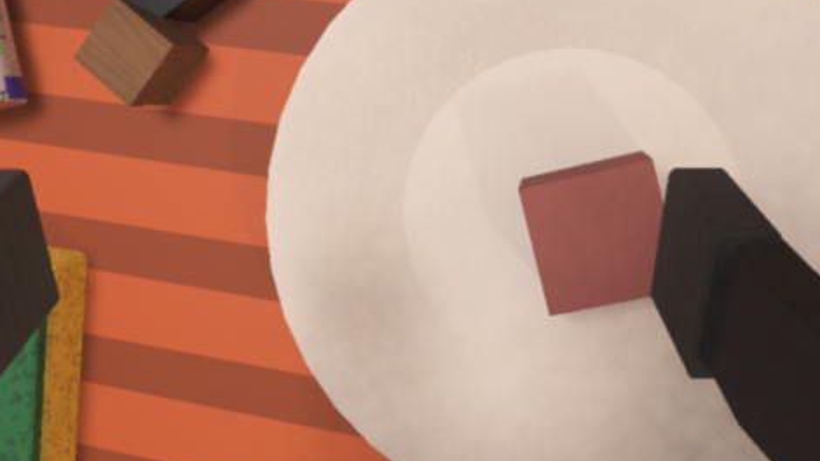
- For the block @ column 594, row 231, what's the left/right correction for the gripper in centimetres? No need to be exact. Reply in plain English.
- That's 5 cm right.
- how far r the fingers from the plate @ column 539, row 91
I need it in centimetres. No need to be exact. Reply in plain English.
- It measures 12 cm.
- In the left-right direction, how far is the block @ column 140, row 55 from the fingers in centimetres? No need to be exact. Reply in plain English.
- 7 cm left.
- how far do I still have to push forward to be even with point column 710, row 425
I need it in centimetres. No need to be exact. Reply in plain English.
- Estimated 6 cm.
